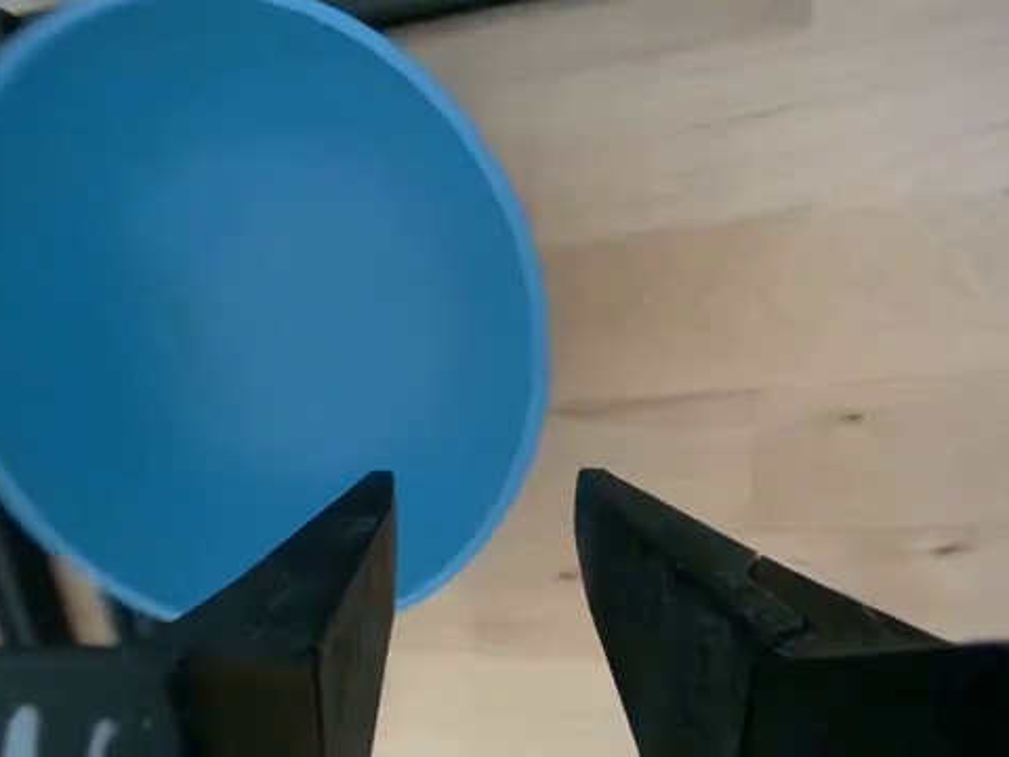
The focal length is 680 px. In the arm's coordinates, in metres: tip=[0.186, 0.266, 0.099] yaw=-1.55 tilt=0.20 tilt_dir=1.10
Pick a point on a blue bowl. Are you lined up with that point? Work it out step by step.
Blue bowl: at (230, 301)
Where the gripper would land: (510, 425)
Offset right in the image ≈ -0.089 m
Offset up in the image ≈ 0.019 m
Image right, in the arm's axes = (cos(yaw), sin(yaw)) = (cos(-1.55), sin(-1.55)) = (0.021, -1.000)
Image up, in the arm's axes = (-sin(yaw), cos(yaw)) = (1.000, 0.021)
Move = offset right * image right + offset up * image up = -0.089 * (0.021, -1.000) + 0.019 * (1.000, 0.021) = (0.017, 0.089) m
Target = tip + move = (0.186, 0.266) + (0.017, 0.089) = (0.203, 0.355) m
Distance to move = sqrt(0.017^2 + 0.089^2) = 0.091 m
Lined up (within 0.02 m)? 0.091 >= 0.02, so no
